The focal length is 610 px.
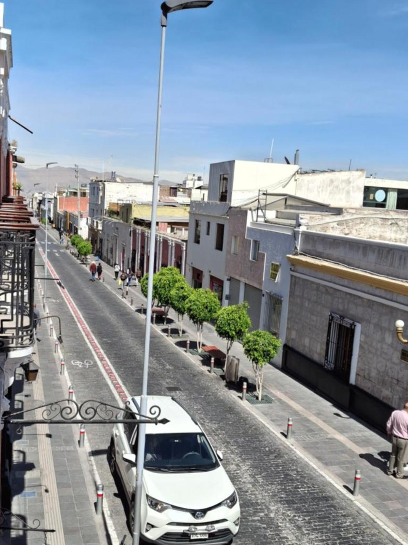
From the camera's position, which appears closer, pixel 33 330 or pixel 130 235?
pixel 33 330

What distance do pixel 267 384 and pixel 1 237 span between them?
14.1 m

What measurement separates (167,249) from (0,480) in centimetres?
3032

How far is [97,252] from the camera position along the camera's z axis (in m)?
66.7

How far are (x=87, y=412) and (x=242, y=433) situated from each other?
812 cm

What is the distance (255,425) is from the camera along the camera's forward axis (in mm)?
15483

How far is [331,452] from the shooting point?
14053mm

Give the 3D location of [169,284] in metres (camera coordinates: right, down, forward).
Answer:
(-1.53, 0.55, 26.99)

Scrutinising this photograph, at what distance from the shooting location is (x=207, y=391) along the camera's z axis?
60.0 feet

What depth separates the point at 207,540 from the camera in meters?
9.22

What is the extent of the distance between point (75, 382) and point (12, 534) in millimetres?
8269

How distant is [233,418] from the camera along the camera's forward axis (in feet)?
52.2

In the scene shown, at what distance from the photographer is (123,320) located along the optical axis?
28987 mm

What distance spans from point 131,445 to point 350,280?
363 inches

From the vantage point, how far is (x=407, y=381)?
591 inches

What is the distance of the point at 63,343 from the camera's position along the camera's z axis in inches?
924

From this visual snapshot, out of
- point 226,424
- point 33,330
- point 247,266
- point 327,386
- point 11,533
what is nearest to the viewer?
point 33,330

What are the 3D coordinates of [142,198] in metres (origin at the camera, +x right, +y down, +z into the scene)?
(-6.75, -7.96, 65.96)

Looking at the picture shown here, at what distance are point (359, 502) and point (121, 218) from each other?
44.4m

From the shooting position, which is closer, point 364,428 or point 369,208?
point 364,428

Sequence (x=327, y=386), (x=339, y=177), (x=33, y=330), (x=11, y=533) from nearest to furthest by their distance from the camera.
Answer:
(x=33, y=330) → (x=11, y=533) → (x=327, y=386) → (x=339, y=177)

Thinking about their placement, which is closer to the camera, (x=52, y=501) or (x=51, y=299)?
(x=52, y=501)

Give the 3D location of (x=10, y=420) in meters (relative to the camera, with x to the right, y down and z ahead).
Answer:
(-2.28, 1.74, 6.94)
